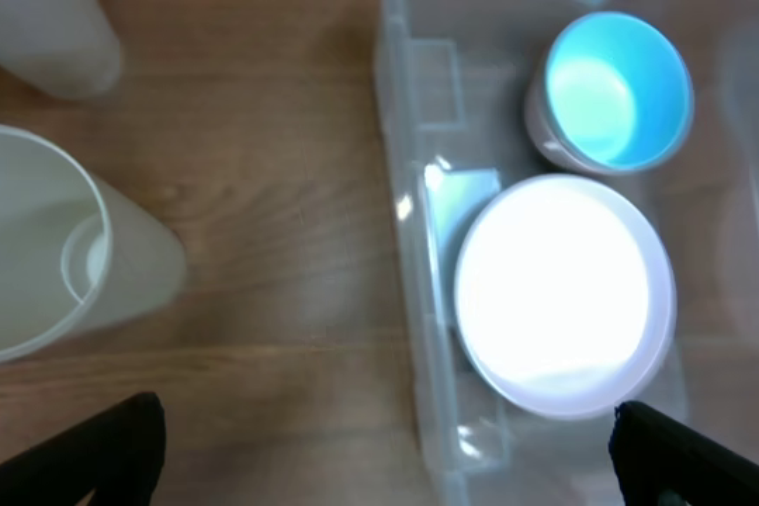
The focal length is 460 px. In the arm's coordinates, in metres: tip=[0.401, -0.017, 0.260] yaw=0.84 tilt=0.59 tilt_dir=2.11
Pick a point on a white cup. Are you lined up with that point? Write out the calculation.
White cup: pixel (24, 239)
Where the gripper would land: (322, 332)
Offset right in the image: about -0.172 m
Offset up in the image: about 0.055 m
Image right, in the arm's axes = (cos(yaw), sin(yaw)) = (cos(0.84), sin(0.84)) = (0.667, 0.745)
Image up, in the arm's axes = (-sin(yaw), cos(yaw)) = (-0.745, 0.667)
Move = offset right * image right + offset up * image up = -0.172 * (0.667, 0.745) + 0.055 * (-0.745, 0.667) = (-0.156, -0.091) m
Target = tip + move = (0.401, -0.017) + (-0.156, -0.091) = (0.245, -0.108) m
Distance to move = sqrt((-0.156)^2 + (-0.091)^2) = 0.181 m
Lined up (within 0.02 m)? 0.181 >= 0.02, so no
